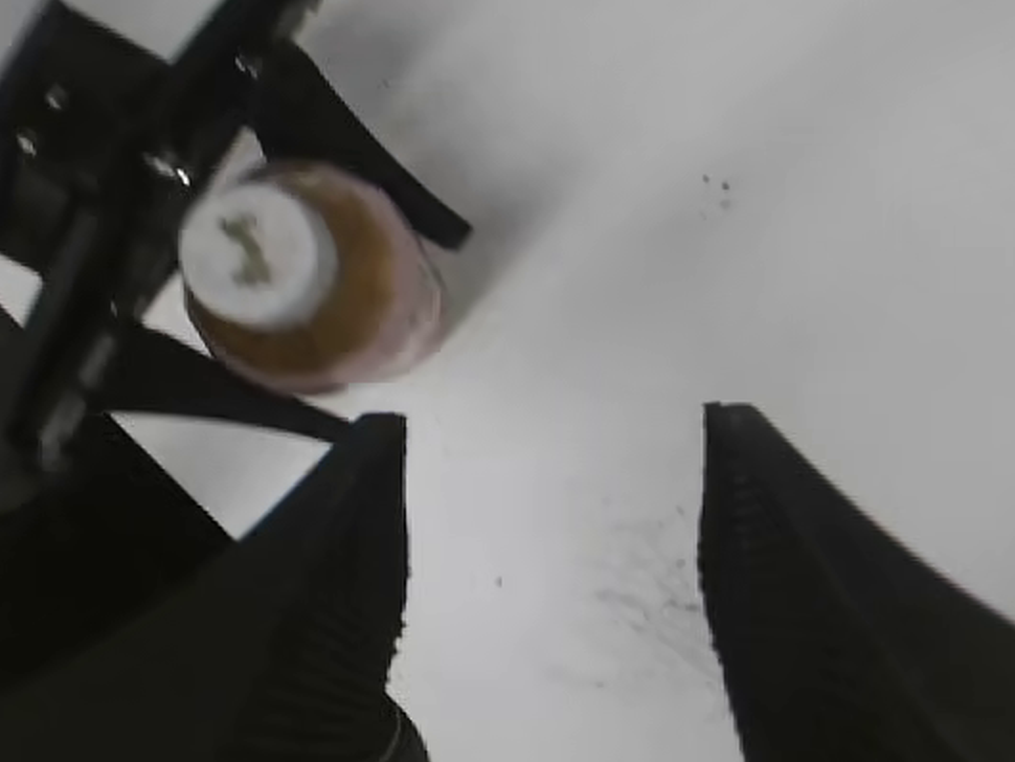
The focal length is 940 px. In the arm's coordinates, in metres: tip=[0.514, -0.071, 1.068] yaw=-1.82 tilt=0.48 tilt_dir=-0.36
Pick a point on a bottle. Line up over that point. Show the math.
Bottle: at (362, 301)
Going straight down, the gripper lands at: (509, 376)
Error right in the image ≈ -0.042 m
Error up in the image ≈ 0.027 m
Image right, in the arm's axes = (cos(yaw), sin(yaw)) = (cos(-1.82), sin(-1.82)) = (-0.247, -0.969)
Image up, in the arm's axes = (-sin(yaw), cos(yaw)) = (0.969, -0.247)
Move = error right × image right + error up × image up = -0.042 × (-0.247, -0.969) + 0.027 × (0.969, -0.247) = (0.037, 0.034) m
Target = tip + move = (0.514, -0.071) + (0.037, 0.034) = (0.551, -0.037) m
Length of the move = √(0.037² + 0.034²) = 0.050 m
Already lined up (within 0.02 m)? 0.050 ≥ 0.02, so no
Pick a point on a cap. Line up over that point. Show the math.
Cap: at (255, 246)
Going straight down, the gripper lands at: (509, 376)
Error right in the image ≈ -0.064 m
Error up in the image ≈ 0.040 m
Image right, in the arm's axes = (cos(yaw), sin(yaw)) = (cos(-1.82), sin(-1.82)) = (-0.247, -0.969)
Image up, in the arm's axes = (-sin(yaw), cos(yaw)) = (0.969, -0.247)
Move = error right × image right + error up × image up = -0.064 × (-0.247, -0.969) + 0.040 × (0.969, -0.247) = (0.055, 0.052) m
Target = tip + move = (0.514, -0.071) + (0.055, 0.052) = (0.569, -0.019) m
Length of the move = √(0.055² + 0.052²) = 0.076 m
Already lined up (within 0.02 m)? 0.076 ≥ 0.02, so no
